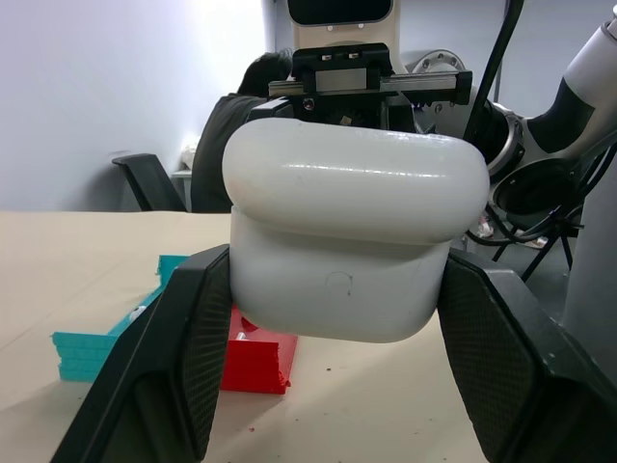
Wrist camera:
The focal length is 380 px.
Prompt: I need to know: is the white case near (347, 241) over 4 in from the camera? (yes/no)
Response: No

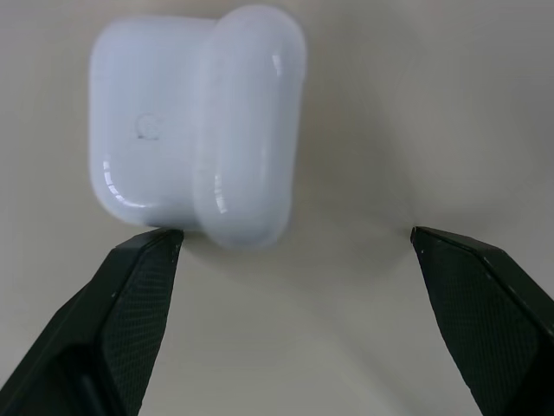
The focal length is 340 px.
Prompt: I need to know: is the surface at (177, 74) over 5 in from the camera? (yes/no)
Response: No

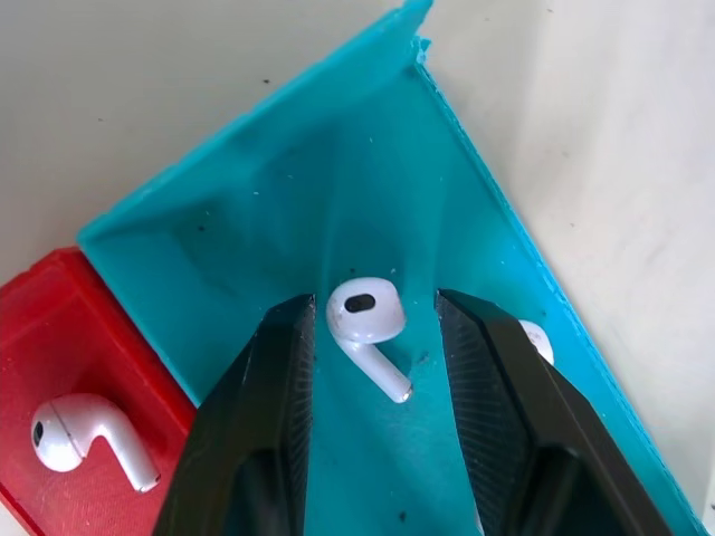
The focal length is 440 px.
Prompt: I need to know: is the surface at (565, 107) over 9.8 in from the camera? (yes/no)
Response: No

